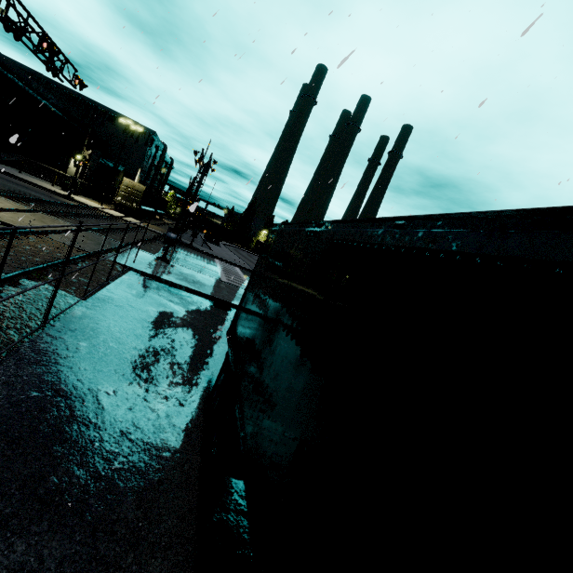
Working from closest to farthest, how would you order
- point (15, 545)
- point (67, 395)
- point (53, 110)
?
1. point (15, 545)
2. point (67, 395)
3. point (53, 110)

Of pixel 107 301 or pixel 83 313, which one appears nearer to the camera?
pixel 83 313

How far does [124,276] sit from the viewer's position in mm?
11233

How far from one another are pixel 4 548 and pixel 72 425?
1593 millimetres

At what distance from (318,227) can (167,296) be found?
9.46m

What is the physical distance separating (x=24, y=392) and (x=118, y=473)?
1.73m

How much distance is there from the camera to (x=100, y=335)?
635cm

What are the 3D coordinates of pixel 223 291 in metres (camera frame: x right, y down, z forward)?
(-3.43, 0.26, 15.75)

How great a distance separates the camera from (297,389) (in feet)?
8.97

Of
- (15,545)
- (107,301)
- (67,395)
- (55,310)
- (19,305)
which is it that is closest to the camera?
(15,545)

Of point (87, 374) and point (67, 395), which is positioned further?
point (87, 374)

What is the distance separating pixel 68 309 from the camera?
673cm

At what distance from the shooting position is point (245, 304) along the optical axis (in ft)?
21.1

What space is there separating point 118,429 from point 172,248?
23.3 metres

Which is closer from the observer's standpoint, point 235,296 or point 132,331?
point 132,331

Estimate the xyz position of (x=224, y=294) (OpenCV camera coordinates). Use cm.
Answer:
(-325, 39, 1515)

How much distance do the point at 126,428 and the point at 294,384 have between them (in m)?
3.39

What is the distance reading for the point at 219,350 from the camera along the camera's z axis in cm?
917

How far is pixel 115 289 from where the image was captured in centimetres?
944

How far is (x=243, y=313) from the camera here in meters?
6.28

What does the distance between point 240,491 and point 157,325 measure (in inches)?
232

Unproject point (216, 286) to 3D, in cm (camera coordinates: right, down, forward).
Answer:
(-392, 2, 1612)

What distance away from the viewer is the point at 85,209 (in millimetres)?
25684
